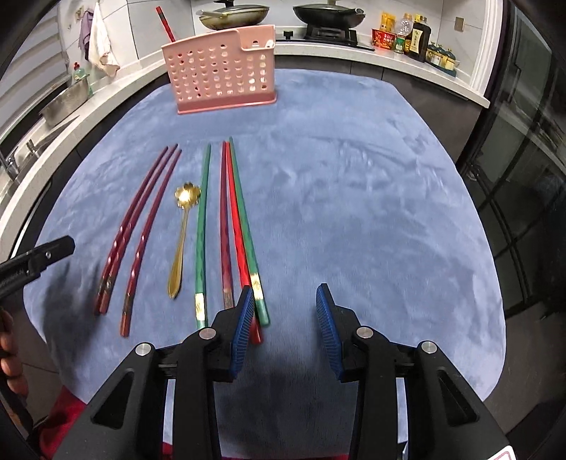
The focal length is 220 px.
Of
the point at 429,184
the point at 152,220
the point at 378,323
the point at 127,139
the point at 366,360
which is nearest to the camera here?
the point at 366,360

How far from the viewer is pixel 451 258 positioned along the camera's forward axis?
0.560 feet

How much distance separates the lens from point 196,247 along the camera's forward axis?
0.597 ft

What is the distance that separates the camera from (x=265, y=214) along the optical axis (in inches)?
7.93

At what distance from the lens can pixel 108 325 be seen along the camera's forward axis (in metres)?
0.143

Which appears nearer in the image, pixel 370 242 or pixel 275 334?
pixel 275 334

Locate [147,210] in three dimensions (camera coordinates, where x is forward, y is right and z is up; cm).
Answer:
(21.0, -15.3, 3.0)

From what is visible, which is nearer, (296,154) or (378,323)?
(378,323)

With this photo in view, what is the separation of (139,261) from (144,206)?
0.237ft

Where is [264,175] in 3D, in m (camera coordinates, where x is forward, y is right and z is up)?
(0.229, -0.022, 0.067)

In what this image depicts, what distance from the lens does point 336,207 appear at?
20.3 cm

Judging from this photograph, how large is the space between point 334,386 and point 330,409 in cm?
1.7

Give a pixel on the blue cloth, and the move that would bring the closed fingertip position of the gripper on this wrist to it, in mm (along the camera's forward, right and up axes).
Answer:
(353,177), offset (97, 75, 103)

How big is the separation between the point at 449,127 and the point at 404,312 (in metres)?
0.977

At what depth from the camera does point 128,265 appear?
0.575 feet

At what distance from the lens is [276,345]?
0.463 feet

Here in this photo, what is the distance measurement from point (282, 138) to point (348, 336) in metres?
0.254

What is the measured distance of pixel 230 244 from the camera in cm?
18.6
